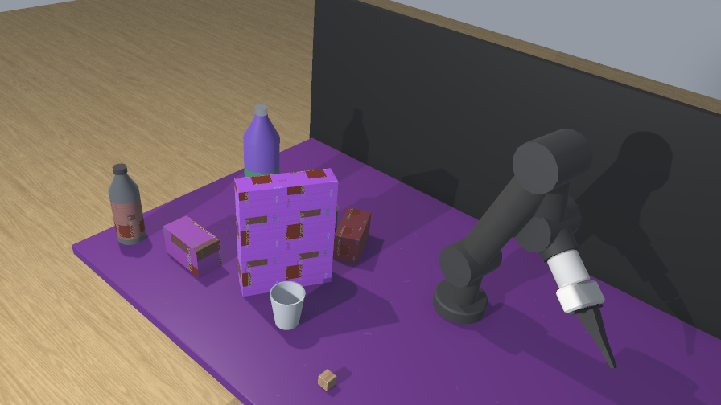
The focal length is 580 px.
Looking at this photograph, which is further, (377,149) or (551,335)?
(377,149)

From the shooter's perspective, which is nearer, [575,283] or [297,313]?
[575,283]

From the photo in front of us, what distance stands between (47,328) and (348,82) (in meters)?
1.402

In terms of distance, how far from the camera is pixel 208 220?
4.877 feet

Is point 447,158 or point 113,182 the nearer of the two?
point 113,182

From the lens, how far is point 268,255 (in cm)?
122.6

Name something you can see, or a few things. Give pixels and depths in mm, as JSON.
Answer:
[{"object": "block", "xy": [327, 379], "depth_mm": 1073}, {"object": "box", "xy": [352, 235], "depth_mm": 1363}, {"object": "bottle", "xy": [126, 207], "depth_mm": 1323}]

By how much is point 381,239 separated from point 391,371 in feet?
1.393

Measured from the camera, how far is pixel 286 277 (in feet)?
4.195

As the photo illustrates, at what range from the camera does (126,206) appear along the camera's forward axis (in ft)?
4.335

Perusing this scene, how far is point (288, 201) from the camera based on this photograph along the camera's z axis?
3.819ft

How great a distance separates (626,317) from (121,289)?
1.137 meters

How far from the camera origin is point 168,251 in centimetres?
136.2

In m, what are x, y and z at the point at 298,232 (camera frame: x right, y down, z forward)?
(-0.132, 0.064, 1.218)

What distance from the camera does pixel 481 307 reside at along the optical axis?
1254mm

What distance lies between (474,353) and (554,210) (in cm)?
35.5

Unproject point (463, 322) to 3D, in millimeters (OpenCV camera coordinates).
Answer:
(224, 261, 1247)

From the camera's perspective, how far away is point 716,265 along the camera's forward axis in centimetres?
122.4
